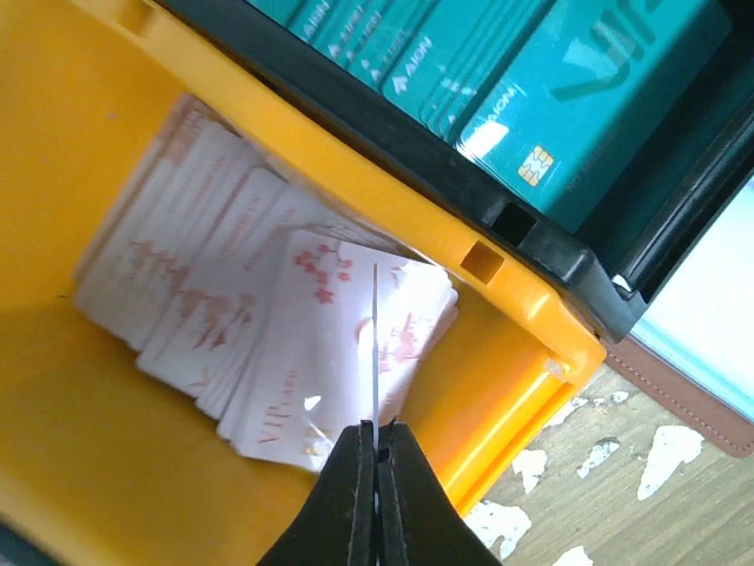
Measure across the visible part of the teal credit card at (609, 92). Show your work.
Physical span ≈ 5.2 cm
Edges: (533, 34), (656, 128)
Apparent span = √((656 - 533)² + (128 - 34)²) = 155 px
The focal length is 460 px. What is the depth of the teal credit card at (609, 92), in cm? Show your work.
Depth = focal length · physical span / apparent span = 460 · 5.2 / 155 = 15.4 cm
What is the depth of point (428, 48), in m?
0.14
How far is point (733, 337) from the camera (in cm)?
16.0
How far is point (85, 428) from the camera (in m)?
0.14
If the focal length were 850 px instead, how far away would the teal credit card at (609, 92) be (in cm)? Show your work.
Depth = focal length · physical span / apparent span = 850 · 5.2 / 155 = 28.5 cm
